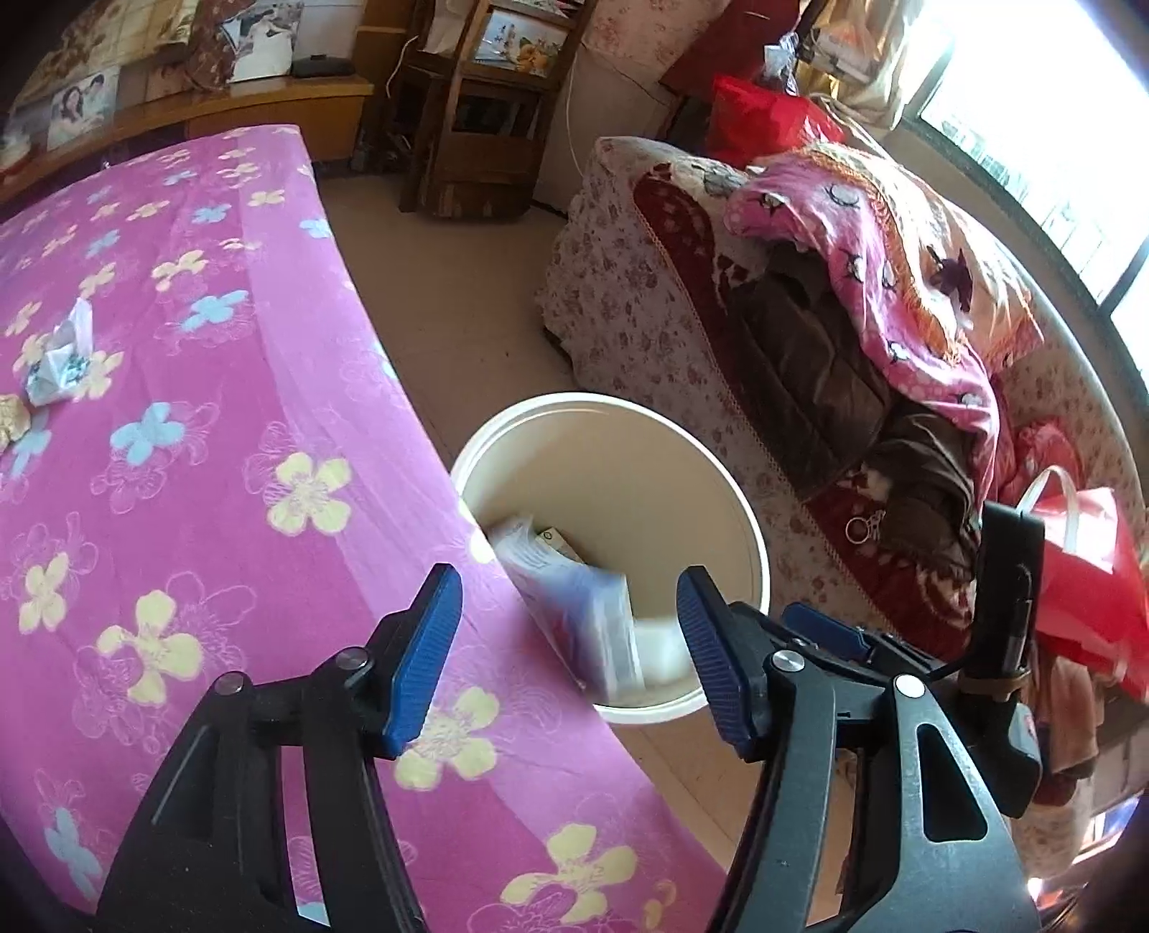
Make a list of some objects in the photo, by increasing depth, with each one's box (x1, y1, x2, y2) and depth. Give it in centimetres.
- white trash bin: [451, 393, 769, 725], 44.3 cm
- dark brown jacket: [727, 243, 977, 579], 46.3 cm
- red shopping bag: [706, 75, 845, 170], 61.9 cm
- floral sofa: [539, 137, 1146, 629], 64.8 cm
- wooden chair: [387, 0, 595, 219], 109.5 cm

